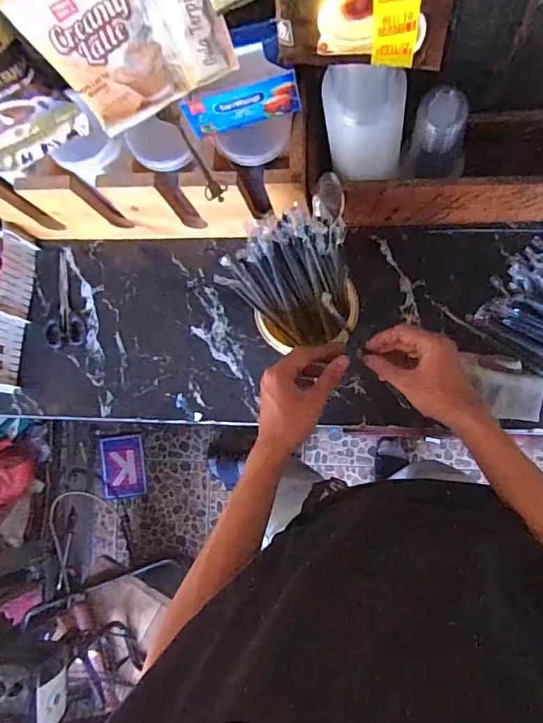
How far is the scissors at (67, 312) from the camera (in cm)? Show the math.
Edges: (60, 248), (70, 345)
Physical size across the view ~ 15.6 cm
Size in the image = sqrt((70 - 60)**2 + (345 - 248)**2) = 98 px
Focal length ~ 470 px
Depth = focal length * physical size / size in the image = 470 * 15.6 / 98 = 74.8 cm
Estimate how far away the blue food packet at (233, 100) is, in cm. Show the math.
Edges: (185, 119), (297, 88)
Physical size across the view ~ 13.4 cm
Size in the image = sqrt((297 - 185)**2 + (119 - 88)**2) = 116 px
Depth = focal length * physical size / size in the image = 470 * 13.4 / 116 = 54.3 cm
